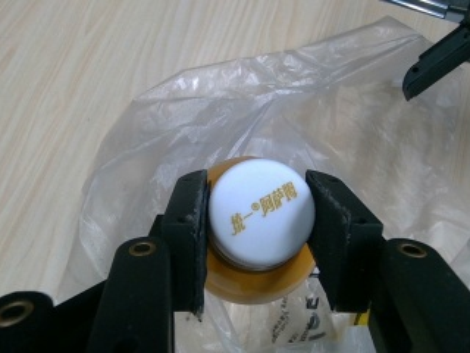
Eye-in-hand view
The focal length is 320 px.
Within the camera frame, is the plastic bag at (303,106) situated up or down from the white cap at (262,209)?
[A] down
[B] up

B

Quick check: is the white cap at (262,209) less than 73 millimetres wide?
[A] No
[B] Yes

B

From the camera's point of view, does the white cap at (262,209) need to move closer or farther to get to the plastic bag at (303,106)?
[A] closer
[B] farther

B

